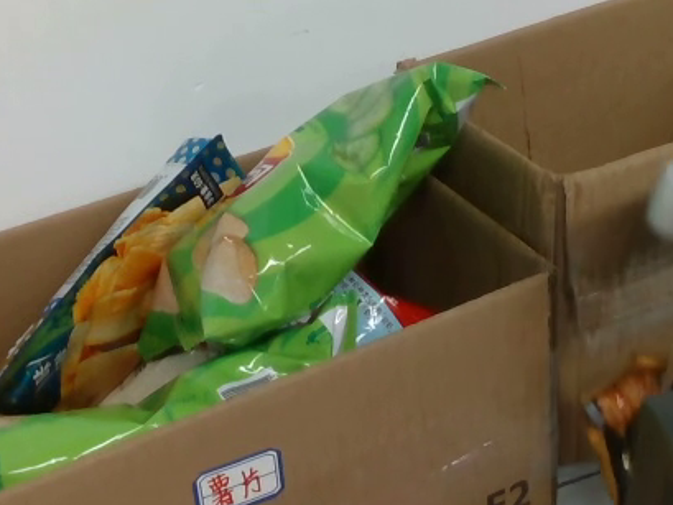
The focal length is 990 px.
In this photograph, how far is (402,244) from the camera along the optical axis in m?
0.605

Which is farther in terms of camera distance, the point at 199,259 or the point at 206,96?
the point at 206,96

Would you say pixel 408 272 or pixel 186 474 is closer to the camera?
pixel 186 474

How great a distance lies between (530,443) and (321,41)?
270 millimetres

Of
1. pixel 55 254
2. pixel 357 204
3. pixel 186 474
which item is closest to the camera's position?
pixel 186 474

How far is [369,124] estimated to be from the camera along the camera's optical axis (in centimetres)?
46.8

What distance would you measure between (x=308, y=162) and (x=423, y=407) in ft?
0.408

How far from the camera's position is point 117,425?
43.3 centimetres

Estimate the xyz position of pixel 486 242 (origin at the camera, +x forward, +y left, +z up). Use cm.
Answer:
(51.0, -7.7, 0.5)

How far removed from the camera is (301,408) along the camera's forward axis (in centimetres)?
41.7

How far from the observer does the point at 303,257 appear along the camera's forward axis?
0.444 metres

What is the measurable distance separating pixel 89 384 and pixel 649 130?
0.415 metres

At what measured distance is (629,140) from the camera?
68.4 cm

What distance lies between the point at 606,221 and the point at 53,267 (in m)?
0.307

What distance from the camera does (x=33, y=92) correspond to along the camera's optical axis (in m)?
0.555

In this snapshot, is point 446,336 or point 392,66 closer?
point 446,336

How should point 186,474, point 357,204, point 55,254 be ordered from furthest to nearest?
1. point 55,254
2. point 357,204
3. point 186,474

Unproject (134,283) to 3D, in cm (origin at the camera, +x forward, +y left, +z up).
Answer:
(49.6, 10.1, -1.6)

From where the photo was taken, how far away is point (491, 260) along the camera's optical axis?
0.508 meters

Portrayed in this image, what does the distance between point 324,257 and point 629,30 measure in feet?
1.028

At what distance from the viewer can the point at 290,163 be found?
46.6 cm

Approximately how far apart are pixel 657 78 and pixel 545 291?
0.922ft

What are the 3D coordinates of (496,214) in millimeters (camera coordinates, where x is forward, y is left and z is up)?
(510, -82, 19)
